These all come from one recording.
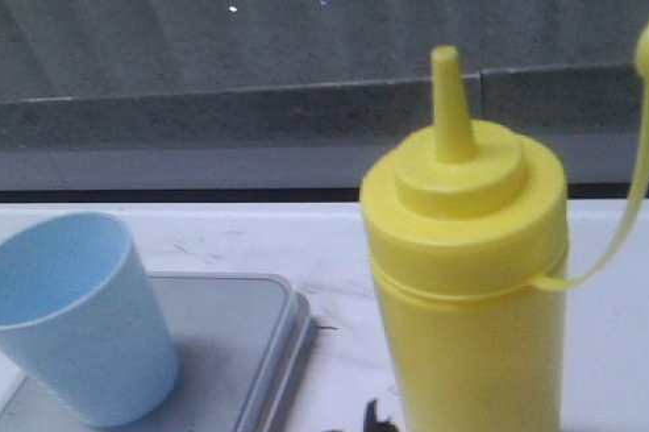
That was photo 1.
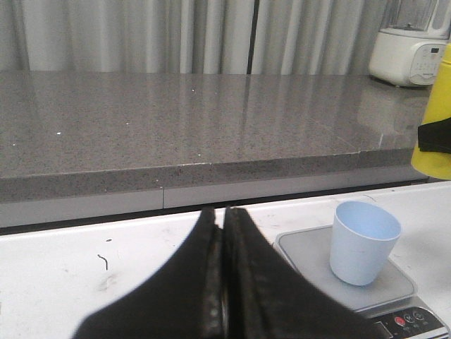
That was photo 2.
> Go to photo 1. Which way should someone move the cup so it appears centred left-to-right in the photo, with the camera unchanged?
right
